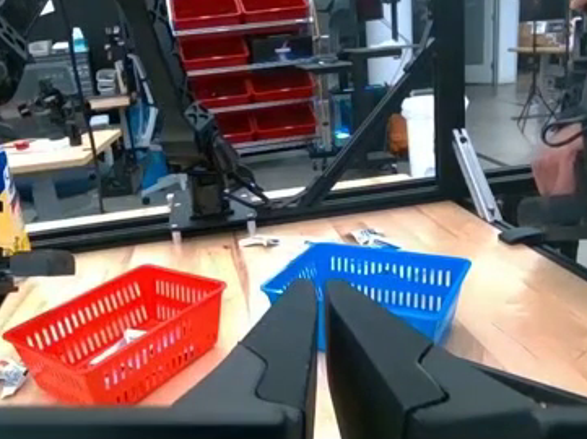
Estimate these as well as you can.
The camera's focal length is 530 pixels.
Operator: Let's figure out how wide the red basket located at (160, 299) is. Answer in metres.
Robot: 0.157 m
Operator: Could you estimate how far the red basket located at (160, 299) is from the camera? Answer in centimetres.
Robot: 51.1 cm
